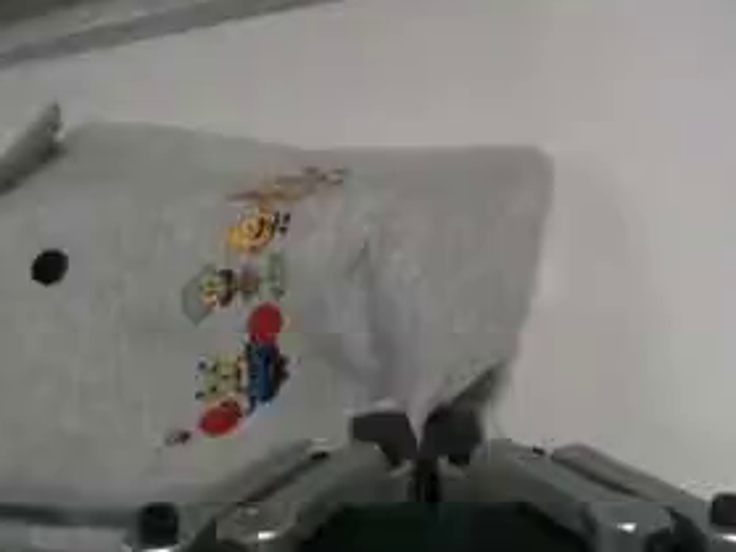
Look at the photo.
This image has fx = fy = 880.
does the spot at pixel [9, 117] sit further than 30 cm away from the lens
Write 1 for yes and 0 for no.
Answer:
1
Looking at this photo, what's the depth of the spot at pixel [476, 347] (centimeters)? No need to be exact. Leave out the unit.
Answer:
27
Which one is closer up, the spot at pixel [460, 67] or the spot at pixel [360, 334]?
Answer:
spot at pixel [360, 334]
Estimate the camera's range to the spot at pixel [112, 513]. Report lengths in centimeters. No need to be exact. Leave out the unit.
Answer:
26
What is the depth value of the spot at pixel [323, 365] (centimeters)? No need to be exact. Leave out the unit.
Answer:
28
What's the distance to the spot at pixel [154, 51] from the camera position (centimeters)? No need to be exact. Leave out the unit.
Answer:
67
